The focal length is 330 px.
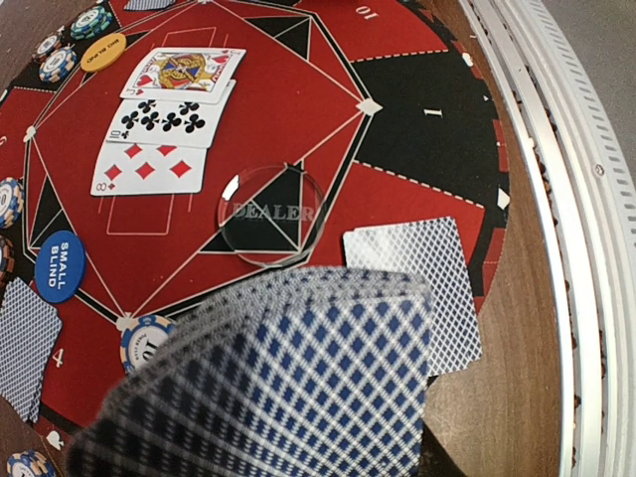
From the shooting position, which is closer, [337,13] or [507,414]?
[507,414]

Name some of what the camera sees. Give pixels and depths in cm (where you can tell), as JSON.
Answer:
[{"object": "clear Dealer disc", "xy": [271, 211]}, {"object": "blue Small Blind button", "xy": [61, 267], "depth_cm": 17.1}, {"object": "orange button", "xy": [103, 52], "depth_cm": 21.9}, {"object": "round mat", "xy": [417, 110], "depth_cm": 21.1}]

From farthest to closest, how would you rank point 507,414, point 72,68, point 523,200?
point 72,68 → point 523,200 → point 507,414

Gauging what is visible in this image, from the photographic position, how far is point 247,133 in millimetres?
201

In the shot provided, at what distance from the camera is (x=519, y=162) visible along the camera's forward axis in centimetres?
20.7

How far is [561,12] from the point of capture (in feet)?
0.88

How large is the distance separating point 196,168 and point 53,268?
121mm

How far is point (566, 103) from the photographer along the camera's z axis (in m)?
0.22

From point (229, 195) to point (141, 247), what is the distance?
0.206 ft

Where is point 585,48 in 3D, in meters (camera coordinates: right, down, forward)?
(0.292, -0.226, 0.252)

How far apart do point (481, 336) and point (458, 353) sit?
0.02 metres

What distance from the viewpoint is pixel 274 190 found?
0.618ft

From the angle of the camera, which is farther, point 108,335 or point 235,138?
point 235,138

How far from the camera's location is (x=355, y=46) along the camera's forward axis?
0.740ft

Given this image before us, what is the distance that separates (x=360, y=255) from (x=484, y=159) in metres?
0.11

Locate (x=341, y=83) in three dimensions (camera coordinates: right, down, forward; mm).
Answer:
(10, -115, 214)

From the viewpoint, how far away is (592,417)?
16.2 centimetres

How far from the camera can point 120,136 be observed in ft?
0.64
